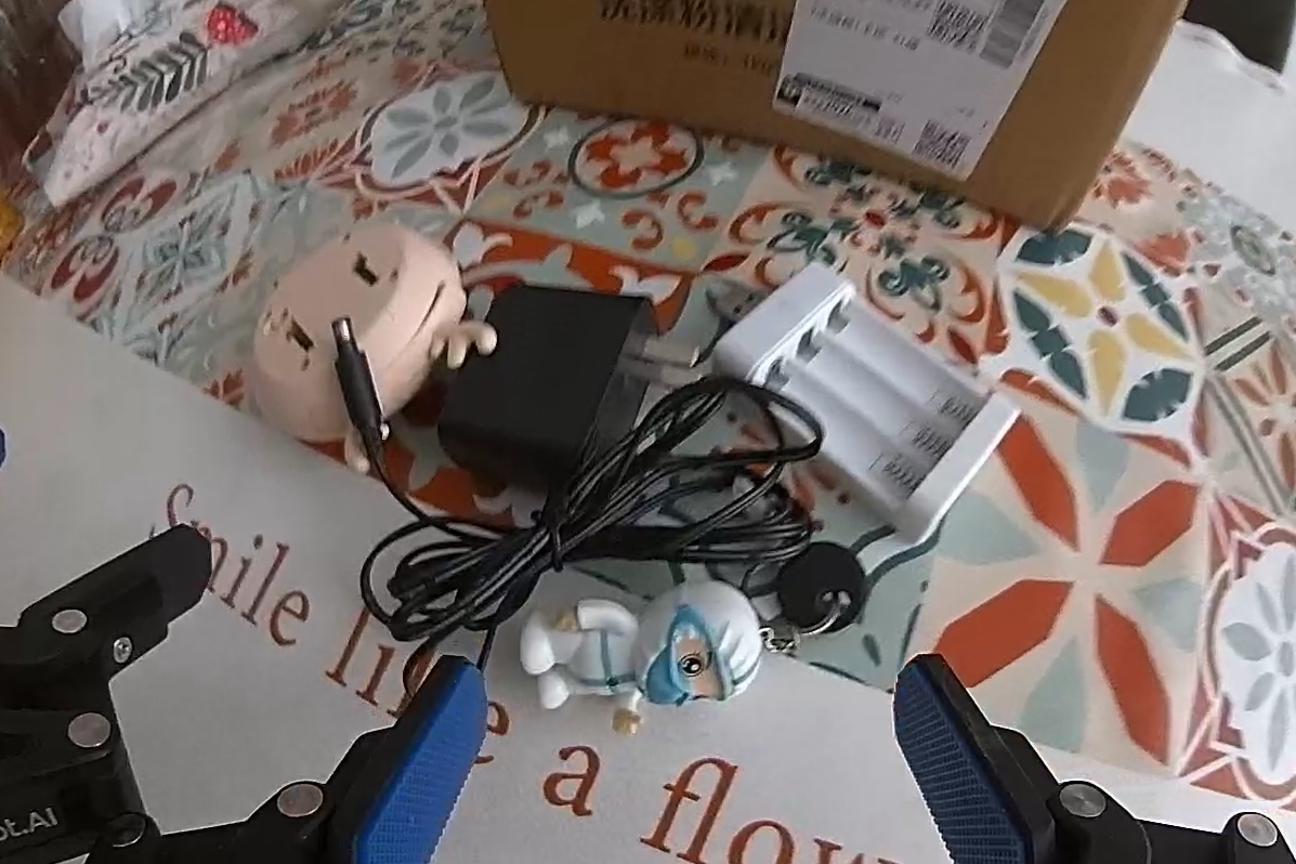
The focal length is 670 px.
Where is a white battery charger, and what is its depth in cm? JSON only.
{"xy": [871, 394], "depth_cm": 17.8}
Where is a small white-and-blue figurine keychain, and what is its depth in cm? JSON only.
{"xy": [649, 654], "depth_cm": 13.5}
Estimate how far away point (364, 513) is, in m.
0.174
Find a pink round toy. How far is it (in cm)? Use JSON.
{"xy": [338, 282], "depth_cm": 16.4}
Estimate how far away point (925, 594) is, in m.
0.163
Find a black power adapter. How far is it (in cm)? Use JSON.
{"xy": [551, 383], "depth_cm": 15.5}
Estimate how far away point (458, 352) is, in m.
0.159
